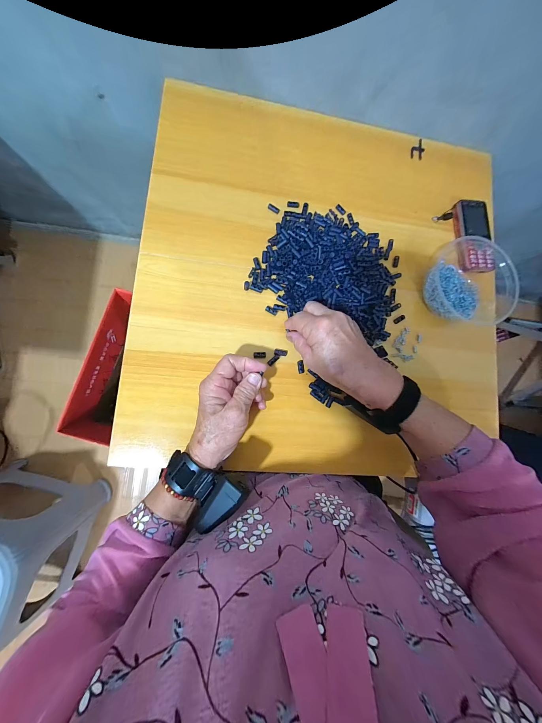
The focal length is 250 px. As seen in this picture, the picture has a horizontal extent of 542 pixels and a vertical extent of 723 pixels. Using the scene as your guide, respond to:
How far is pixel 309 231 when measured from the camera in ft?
1.280

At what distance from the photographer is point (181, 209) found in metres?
0.371

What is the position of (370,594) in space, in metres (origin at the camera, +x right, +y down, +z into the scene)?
(0.077, 0.181, 0.191)

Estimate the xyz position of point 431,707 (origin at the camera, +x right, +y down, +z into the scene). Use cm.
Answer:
(8.9, 19.1, 13.6)

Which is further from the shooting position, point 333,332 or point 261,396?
point 261,396

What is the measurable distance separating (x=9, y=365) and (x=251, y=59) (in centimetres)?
99.0

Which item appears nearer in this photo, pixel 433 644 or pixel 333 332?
pixel 433 644

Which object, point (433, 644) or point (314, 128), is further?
point (314, 128)

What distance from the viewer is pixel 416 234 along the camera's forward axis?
0.429 meters

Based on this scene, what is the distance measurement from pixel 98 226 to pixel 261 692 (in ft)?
3.447

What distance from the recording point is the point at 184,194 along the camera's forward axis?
37.5 centimetres

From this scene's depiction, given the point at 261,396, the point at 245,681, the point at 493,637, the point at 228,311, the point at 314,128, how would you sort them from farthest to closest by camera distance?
1. the point at 314,128
2. the point at 228,311
3. the point at 261,396
4. the point at 493,637
5. the point at 245,681

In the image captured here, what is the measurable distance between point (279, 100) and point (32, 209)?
2.659 ft

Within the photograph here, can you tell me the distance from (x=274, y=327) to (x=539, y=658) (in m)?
0.369

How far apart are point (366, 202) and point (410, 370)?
0.301 meters

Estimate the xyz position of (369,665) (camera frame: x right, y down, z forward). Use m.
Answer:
(0.061, 0.188, 0.152)

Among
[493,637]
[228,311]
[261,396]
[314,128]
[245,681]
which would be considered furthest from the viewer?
[314,128]

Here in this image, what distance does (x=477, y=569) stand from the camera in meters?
0.233

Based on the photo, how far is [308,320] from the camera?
29.7 cm

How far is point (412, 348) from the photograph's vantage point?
40.5cm

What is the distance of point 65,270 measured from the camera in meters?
0.825

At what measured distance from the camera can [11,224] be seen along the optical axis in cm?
77.0

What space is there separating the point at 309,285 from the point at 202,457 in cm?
27.8
